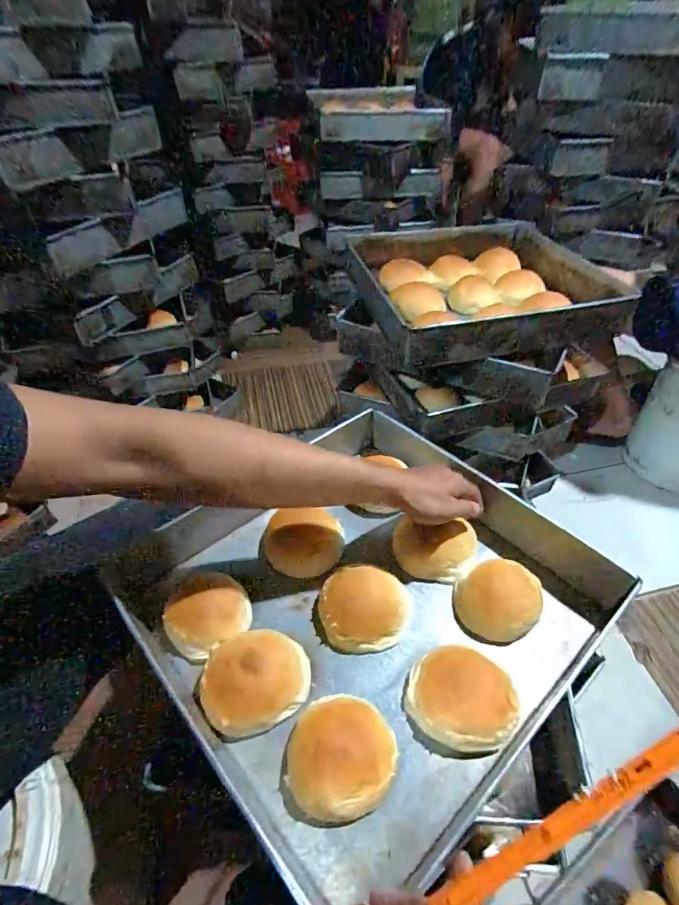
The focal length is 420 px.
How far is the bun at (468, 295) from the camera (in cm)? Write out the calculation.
Edge pixels: (449, 308), (491, 283)
True size ≈ 9.4 cm
Apparent size = √((491 - 449)² + (308 - 283)²) = 49 px
Distance from the camera = focal length · true size / apparent size = 420 · 9.4 / 49 = 80.6 cm
